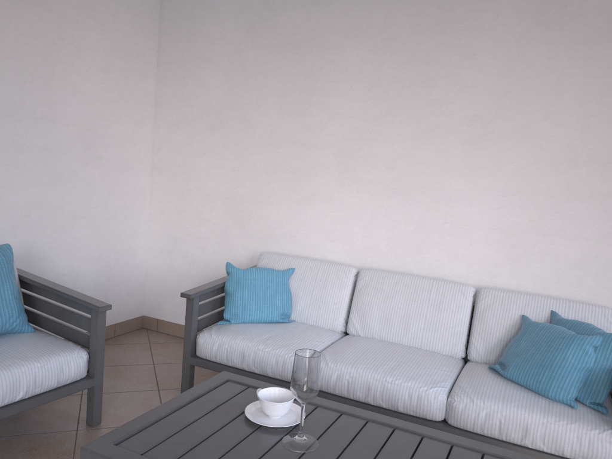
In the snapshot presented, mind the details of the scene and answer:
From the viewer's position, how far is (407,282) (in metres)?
2.95

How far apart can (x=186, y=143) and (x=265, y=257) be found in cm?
108

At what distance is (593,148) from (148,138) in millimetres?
2876

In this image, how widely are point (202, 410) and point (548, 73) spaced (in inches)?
93.7

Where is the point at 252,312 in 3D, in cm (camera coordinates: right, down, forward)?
(-30, 47, 299)

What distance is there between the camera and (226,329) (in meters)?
2.88

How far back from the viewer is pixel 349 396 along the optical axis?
2.49 m

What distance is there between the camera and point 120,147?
3.64m

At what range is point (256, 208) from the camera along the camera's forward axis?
11.7 ft

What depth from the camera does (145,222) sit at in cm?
395

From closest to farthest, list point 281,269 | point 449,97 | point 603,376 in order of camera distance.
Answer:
1. point 603,376
2. point 449,97
3. point 281,269

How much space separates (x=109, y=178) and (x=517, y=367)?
9.02 ft

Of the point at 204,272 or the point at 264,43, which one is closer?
the point at 264,43

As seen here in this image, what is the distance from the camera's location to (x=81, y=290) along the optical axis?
3483 millimetres

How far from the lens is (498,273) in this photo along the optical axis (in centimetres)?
295

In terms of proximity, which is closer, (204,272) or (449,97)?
(449,97)

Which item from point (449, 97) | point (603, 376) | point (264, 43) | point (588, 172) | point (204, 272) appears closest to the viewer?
point (603, 376)

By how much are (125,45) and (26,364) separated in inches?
88.8

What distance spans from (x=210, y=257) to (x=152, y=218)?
0.58 meters

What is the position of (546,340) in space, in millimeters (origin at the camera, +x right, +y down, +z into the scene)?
(1090, 502, 2401)

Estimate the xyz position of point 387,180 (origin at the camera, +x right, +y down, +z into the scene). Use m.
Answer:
(0.49, -0.29, 3.18)

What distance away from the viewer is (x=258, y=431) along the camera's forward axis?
166 cm

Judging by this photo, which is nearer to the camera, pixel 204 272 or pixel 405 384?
pixel 405 384
